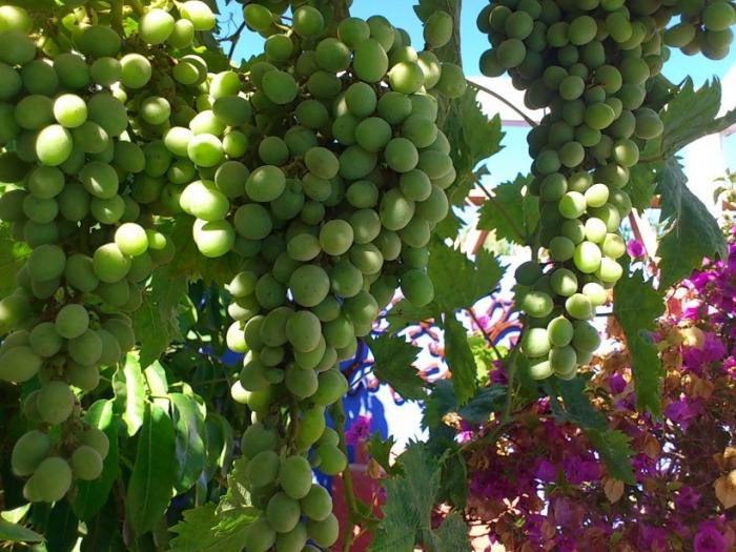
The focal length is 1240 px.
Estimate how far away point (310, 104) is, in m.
0.609
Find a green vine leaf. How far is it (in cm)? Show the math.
Position in the image: (638, 341)
Edge pixels: (633, 273), (652, 413)
Apparent size = sqrt((652 - 633)^2 + (413 - 273)^2) = 141 px
Real size: about 9.8 cm
Distance = focal length * real size / apparent size = 1240 * 9.8 / 141 = 86.2 cm
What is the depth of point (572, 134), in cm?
77.2
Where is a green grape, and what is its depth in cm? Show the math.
Position in the image: (29, 451)
Edge pixels: (14, 470), (42, 432)
Apparent size = sqrt((42 - 14)^2 + (470 - 432)^2) = 47 px
Real size: about 2.1 cm
Distance = focal length * real size / apparent size = 1240 * 2.1 / 47 = 55.4 cm
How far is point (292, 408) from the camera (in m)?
0.585
